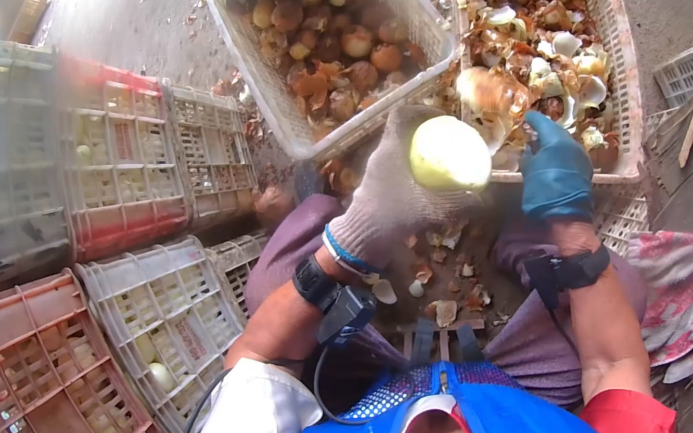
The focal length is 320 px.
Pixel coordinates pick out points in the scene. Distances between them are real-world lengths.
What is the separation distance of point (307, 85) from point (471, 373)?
0.639m

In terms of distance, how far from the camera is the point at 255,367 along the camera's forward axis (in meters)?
0.273

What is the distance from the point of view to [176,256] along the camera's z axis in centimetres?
51.5

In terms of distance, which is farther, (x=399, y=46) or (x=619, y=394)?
(x=399, y=46)

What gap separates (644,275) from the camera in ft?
1.036

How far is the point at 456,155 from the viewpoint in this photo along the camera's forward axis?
0.821ft

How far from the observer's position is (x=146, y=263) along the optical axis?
0.437 m

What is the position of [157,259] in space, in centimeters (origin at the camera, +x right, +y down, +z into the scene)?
(-31.9, 7.3, 46.3)

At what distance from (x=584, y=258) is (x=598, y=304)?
2.05 inches

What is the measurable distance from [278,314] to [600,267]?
332 mm

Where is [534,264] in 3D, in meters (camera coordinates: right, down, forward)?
(0.202, 0.055, 0.302)

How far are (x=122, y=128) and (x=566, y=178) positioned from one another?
668mm

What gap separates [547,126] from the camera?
291mm

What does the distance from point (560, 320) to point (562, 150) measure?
204 mm

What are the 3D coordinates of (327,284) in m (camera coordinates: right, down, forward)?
(-0.020, 0.064, 0.303)

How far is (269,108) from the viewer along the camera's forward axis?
1.779 ft

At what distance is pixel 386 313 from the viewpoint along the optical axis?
0.834 meters

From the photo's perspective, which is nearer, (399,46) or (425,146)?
(425,146)

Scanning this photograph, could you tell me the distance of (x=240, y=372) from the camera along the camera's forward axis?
266 millimetres

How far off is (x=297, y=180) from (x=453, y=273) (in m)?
0.451
